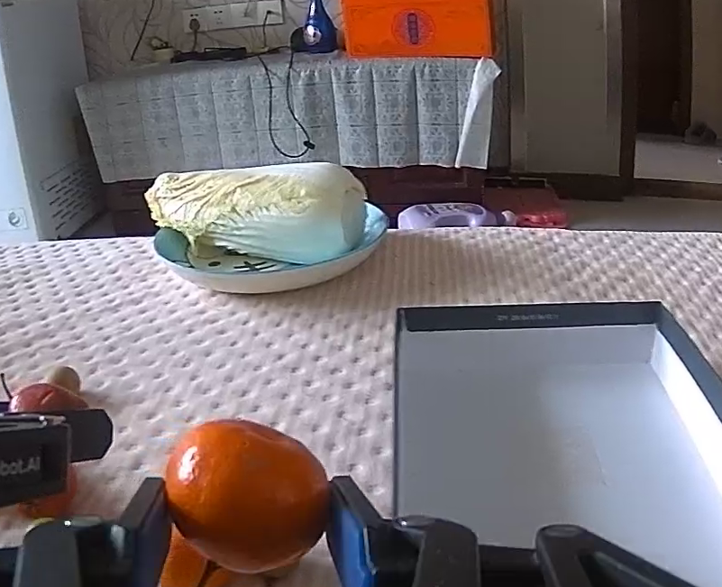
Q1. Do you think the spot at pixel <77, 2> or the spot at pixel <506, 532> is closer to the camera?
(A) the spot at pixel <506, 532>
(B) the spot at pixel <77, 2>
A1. (A)

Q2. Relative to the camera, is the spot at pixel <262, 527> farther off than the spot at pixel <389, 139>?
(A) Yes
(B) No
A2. (B)

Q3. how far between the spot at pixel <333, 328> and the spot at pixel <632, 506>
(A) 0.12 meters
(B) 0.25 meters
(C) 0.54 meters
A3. (B)

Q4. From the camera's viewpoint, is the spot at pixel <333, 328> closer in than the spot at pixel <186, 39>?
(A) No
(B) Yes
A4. (B)

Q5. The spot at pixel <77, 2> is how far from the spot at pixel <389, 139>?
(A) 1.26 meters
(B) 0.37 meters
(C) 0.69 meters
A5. (A)

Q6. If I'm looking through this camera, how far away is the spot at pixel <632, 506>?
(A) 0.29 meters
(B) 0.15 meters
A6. (A)

